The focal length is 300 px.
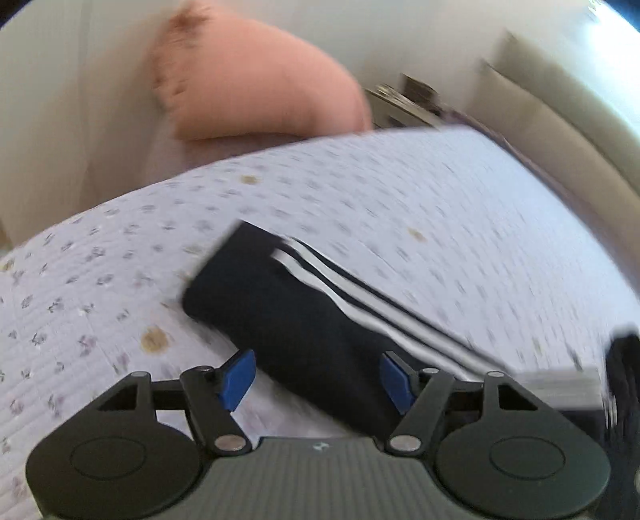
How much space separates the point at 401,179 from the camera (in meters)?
0.42

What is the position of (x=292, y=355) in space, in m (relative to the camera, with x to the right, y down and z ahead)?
(-0.018, 0.045, 0.177)

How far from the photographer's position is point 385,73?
1362 mm

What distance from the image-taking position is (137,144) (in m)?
0.82

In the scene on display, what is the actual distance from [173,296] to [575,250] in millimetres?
847

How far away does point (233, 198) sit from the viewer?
0.960 ft

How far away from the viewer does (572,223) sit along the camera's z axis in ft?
2.25

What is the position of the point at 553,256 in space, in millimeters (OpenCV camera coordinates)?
(466, -52, 470)

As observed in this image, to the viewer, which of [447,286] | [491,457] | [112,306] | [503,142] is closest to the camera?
[491,457]

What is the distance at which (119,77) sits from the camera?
0.58 metres

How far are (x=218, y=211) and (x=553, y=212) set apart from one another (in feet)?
2.79

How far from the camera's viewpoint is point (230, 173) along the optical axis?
31.5 cm

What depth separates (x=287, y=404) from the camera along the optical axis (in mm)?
174

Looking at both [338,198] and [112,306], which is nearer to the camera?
[112,306]

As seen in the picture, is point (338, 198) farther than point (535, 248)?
No

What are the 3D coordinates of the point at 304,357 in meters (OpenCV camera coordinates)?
(-0.011, 0.046, 0.176)

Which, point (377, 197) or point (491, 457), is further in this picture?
point (377, 197)

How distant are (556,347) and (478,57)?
1.72m

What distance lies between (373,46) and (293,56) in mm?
990

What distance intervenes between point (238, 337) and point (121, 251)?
141 millimetres

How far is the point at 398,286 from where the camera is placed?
0.925 ft

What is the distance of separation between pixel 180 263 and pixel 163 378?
99 millimetres

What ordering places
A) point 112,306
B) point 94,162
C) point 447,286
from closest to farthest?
point 112,306 → point 447,286 → point 94,162
